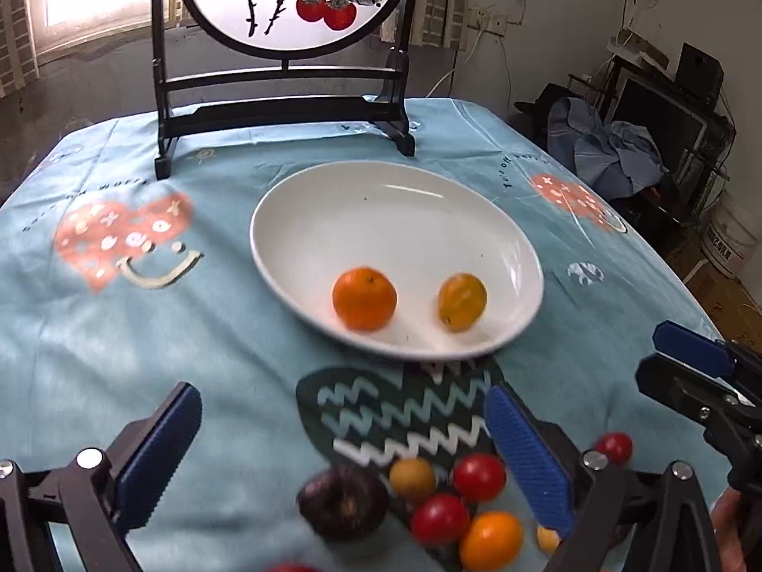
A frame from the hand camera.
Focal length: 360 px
**Question:** Would a robot be mistaken if it reported that the smooth orange located at x=362, y=293 appears left of the red tomato located at x=478, y=477 in the camera image?
A) no
B) yes
**Answer:** A)

**Question:** In a horizontally flipped copy of this photo, which side of the red tomato located at x=478, y=477 would the smooth orange located at x=362, y=293 be on: right or left?
A) right
B) left
**Answer:** A)

